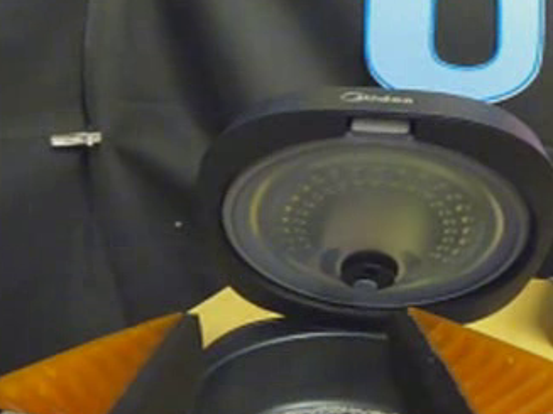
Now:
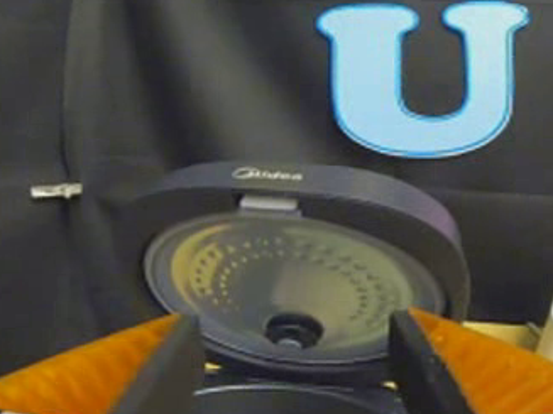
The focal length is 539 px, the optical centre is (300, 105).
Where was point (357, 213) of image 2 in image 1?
[468, 137]
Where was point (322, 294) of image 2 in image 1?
[407, 229]
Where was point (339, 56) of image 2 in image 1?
[372, 4]
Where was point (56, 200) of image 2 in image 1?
[77, 149]
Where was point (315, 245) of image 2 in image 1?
[414, 174]
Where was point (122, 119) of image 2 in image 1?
[146, 68]
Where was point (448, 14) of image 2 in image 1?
out of view
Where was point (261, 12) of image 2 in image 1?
out of view
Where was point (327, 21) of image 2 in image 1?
out of view
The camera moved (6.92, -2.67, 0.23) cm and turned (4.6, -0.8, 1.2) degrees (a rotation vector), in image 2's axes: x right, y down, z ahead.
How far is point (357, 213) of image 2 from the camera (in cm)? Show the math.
Match in image 1: (468, 137)
Lens distortion: too large to triangulate
Depth by eye ≈ 29.7 cm
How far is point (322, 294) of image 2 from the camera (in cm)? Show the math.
Match in image 1: (407, 229)
Lens distortion: too large to triangulate
Depth by eye ≈ 37.9 cm
